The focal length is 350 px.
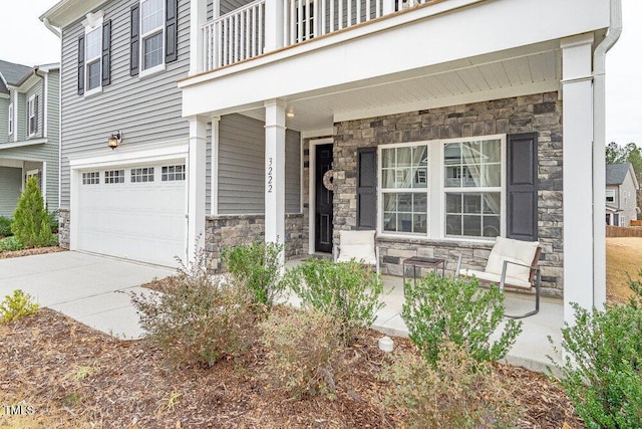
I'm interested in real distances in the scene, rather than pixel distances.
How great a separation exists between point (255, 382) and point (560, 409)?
2.12 m

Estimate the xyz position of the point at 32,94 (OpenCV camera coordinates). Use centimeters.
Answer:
(-1089, -451, 1310)

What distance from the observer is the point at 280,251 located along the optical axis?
13.8ft

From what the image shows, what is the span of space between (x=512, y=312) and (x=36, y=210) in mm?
11262

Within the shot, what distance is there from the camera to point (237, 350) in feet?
9.50

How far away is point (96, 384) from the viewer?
270cm

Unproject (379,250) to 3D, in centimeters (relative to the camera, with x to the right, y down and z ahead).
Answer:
(102, 63, 605)

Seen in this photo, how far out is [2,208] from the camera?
13391 millimetres

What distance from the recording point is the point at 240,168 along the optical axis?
660 cm

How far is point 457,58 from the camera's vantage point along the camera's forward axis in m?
3.37

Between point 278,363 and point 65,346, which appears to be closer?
point 278,363

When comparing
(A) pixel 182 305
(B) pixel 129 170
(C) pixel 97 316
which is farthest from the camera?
(B) pixel 129 170

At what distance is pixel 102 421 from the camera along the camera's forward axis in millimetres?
2258

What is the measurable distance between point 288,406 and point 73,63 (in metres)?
10.5

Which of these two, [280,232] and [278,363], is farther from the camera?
[280,232]

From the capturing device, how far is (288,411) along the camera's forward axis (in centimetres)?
228

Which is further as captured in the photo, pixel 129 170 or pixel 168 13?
pixel 129 170

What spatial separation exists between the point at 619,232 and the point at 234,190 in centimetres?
1661

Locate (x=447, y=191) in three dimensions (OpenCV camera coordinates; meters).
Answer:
(2.00, -0.36, 5.47)

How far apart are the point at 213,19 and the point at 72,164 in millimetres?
6038

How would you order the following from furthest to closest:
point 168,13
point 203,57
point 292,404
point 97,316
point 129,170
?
point 129,170 → point 168,13 → point 203,57 → point 97,316 → point 292,404

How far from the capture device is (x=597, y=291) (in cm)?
289

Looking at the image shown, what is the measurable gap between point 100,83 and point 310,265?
7.89 metres
